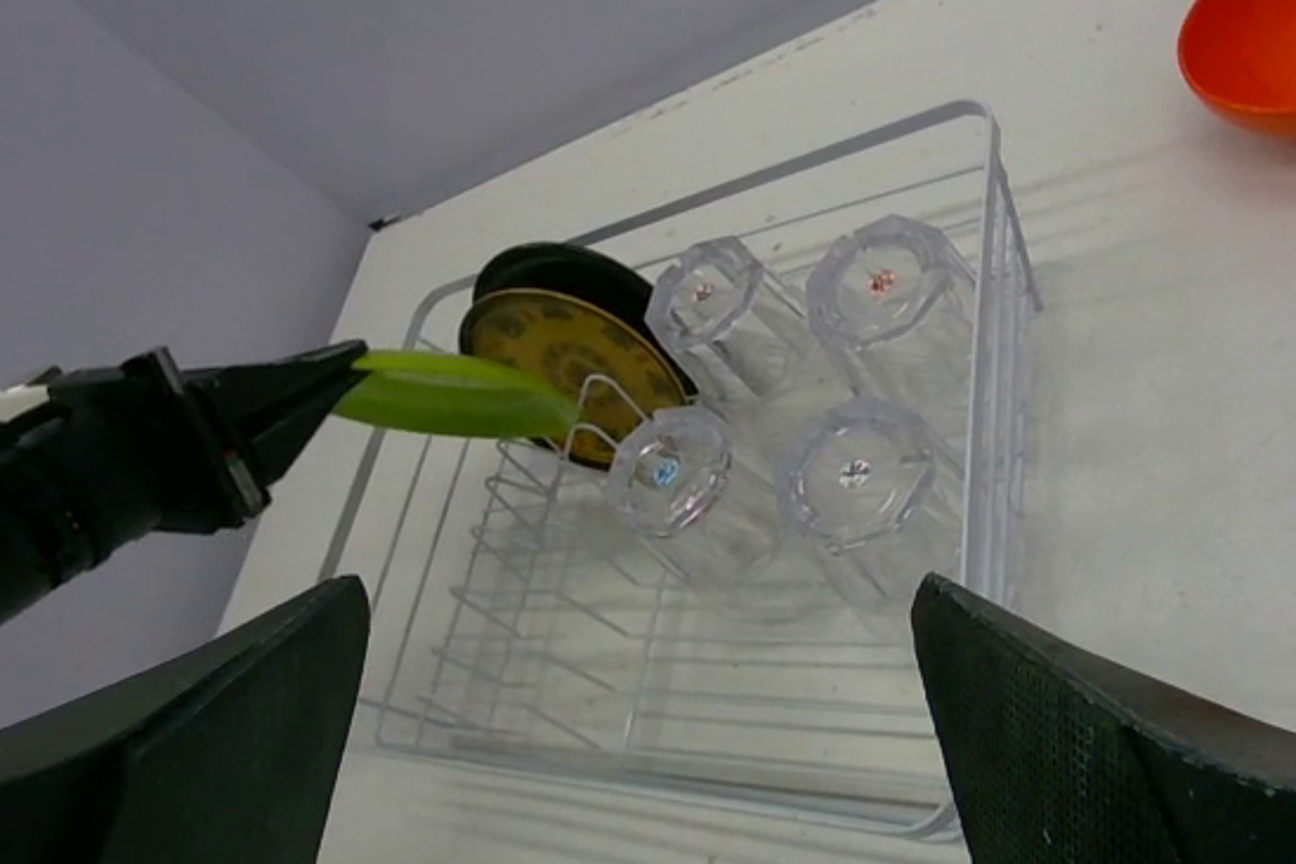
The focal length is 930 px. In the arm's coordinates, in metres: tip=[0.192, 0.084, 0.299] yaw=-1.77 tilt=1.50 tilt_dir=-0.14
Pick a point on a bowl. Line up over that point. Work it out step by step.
Bowl: pixel (1280, 31)
Spot straight below the gripper: (1132, 846)
Error right in the picture ≈ 0.163 m
Error up in the picture ≈ 0.323 m
Picture right, in the arm's axes = (cos(yaw), sin(yaw)) = (cos(-1.77), sin(-1.77)) = (-0.198, -0.980)
Picture up, in the arm's axes = (-sin(yaw), cos(yaw)) = (0.980, -0.198)
Move = error right × picture right + error up × picture up = 0.163 × (-0.198, -0.980) + 0.323 × (0.980, -0.198) = (0.284, -0.224) m
Target = tip + move = (0.192, 0.084) + (0.284, -0.224) = (0.476, -0.140) m
Length of the move = √(0.284² + (-0.224)²) = 0.362 m
Lined up before the move (within 0.02 m)? 0.362 ≥ 0.02, so no
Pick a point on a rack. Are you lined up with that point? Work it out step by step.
Rack: pixel (541, 648)
Spot straight below the gripper: (1132, 846)
Error right in the picture ≈ -0.304 m
Error up in the picture ≈ 0.154 m
Picture right, in the arm's axes = (cos(yaw), sin(yaw)) = (cos(-1.77), sin(-1.77)) = (-0.198, -0.980)
Picture up, in the arm's axes = (-sin(yaw), cos(yaw)) = (0.980, -0.198)
Move = error right × picture right + error up × picture up = -0.304 × (-0.198, -0.980) + 0.154 × (0.980, -0.198) = (0.211, 0.267) m
Target = tip + move = (0.192, 0.084) + (0.211, 0.267) = (0.403, 0.351) m
Length of the move = √(0.211² + 0.267²) = 0.340 m
Lined up (within 0.02 m)? 0.340 ≥ 0.02, so no
